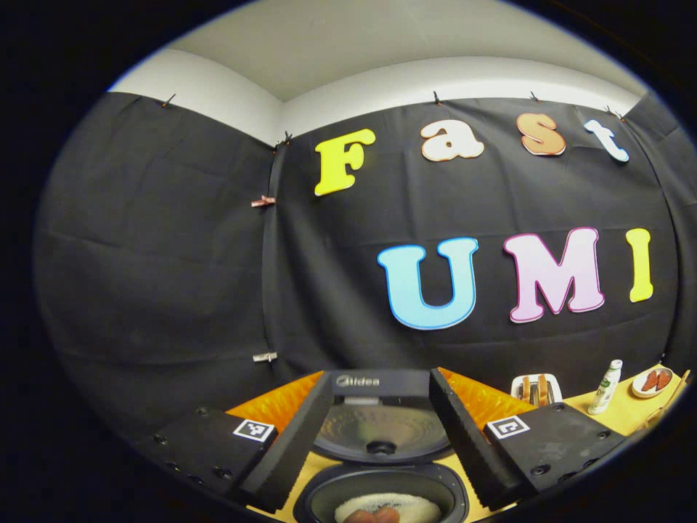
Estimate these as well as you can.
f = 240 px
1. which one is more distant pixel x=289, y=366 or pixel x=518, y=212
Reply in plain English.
In terms of distance to the camera, between pixel x=289, y=366 and pixel x=518, y=212 the larger belongs to pixel x=289, y=366.
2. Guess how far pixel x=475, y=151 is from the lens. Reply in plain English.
Judging by eye, pixel x=475, y=151 is 0.658m from the camera.
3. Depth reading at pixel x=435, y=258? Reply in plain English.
The range from the camera to pixel x=435, y=258 is 0.689m.
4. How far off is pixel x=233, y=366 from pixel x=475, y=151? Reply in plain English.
Straight-line distance, pixel x=475, y=151 to pixel x=233, y=366: 1.253m.
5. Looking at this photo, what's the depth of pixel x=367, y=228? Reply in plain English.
In this image, the depth of pixel x=367, y=228 is roughly 0.806m.
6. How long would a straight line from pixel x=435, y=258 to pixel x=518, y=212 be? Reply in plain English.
The distance separating pixel x=435, y=258 and pixel x=518, y=212 is roughly 0.329m.
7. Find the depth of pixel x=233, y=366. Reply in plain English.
In this image, the depth of pixel x=233, y=366 is roughly 0.705m.
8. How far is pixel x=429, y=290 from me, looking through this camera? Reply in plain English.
The distance between the lens and pixel x=429, y=290 is 0.682m.
